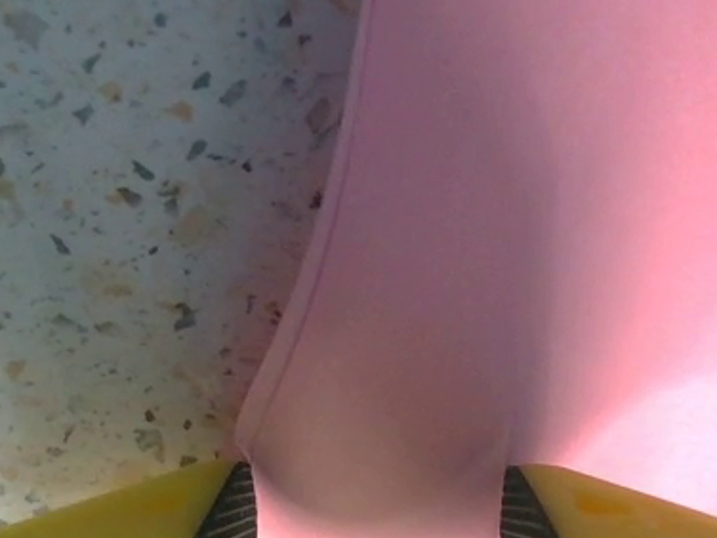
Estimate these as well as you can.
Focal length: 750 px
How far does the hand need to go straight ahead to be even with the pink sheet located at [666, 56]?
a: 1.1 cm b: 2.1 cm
b
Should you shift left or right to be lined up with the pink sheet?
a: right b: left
a
